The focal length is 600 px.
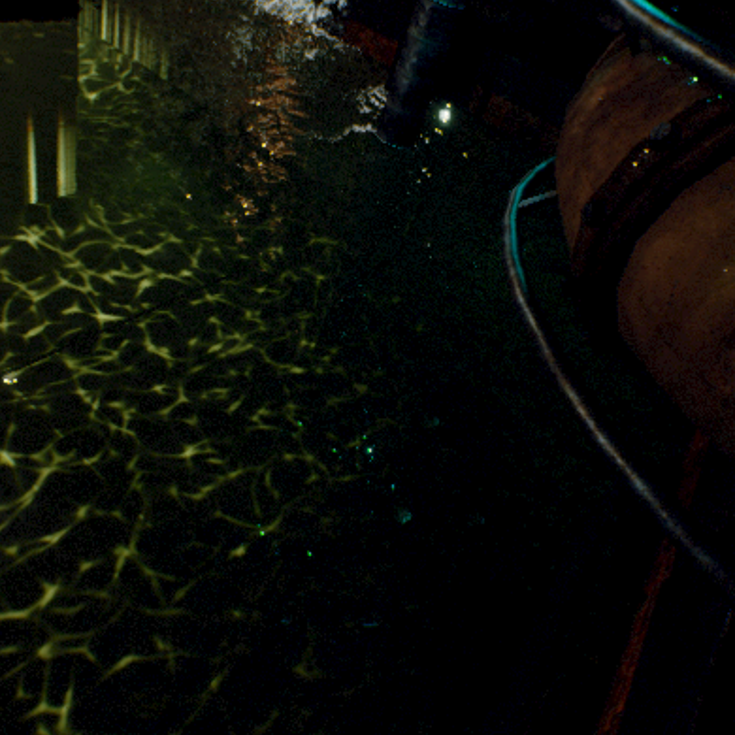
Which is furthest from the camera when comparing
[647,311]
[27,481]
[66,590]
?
[27,481]

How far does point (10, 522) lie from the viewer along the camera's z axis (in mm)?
7612

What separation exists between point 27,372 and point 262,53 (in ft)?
28.0

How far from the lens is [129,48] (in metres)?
15.1

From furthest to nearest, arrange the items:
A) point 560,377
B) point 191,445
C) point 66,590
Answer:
point 191,445 → point 66,590 → point 560,377

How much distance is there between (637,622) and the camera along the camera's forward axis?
4001 mm

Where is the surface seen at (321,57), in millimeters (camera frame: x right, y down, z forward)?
(-954, -6478, 11836)

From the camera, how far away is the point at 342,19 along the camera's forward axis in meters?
11.2

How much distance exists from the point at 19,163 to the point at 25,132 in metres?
0.51

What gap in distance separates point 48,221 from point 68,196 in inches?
23.1

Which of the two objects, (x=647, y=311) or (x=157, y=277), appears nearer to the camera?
(x=647, y=311)

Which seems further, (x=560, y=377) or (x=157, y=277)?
(x=157, y=277)

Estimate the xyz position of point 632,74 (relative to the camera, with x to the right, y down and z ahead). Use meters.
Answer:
(1.07, -1.18, 2.25)

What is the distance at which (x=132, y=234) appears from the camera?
11.0m

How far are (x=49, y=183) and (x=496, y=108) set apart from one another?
306 inches

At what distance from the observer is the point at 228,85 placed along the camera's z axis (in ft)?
44.8

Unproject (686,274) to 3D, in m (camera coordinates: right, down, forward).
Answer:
(0.93, -0.28, 1.70)

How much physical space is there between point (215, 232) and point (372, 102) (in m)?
4.16

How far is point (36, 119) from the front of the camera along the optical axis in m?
9.08

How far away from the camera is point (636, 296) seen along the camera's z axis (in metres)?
1.90

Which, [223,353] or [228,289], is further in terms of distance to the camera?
[228,289]

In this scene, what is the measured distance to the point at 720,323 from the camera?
1609 mm

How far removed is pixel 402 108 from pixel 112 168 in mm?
7664
